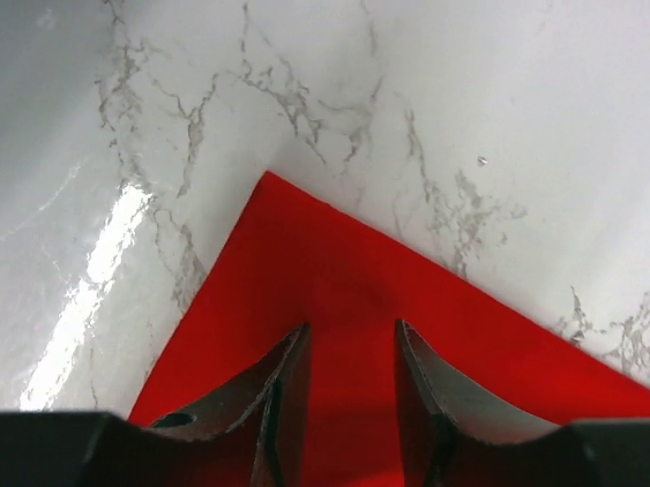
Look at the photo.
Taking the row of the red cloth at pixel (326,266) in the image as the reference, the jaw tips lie below it.
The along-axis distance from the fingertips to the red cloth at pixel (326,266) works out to 2 centimetres.
